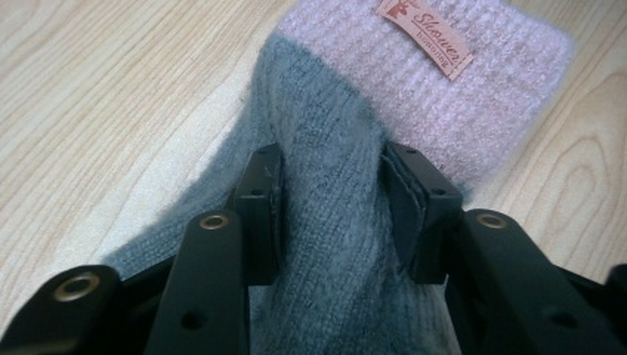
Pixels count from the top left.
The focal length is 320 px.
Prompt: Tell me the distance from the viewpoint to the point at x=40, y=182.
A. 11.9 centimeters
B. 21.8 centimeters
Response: A

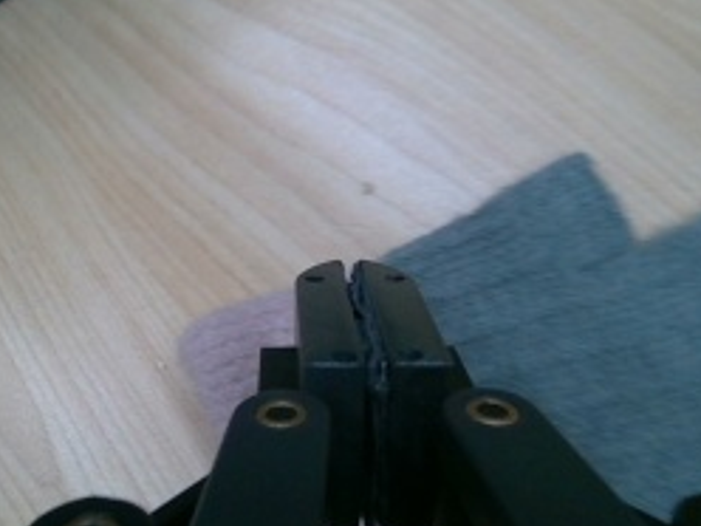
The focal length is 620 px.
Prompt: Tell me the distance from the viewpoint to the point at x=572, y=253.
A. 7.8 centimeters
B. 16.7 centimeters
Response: B

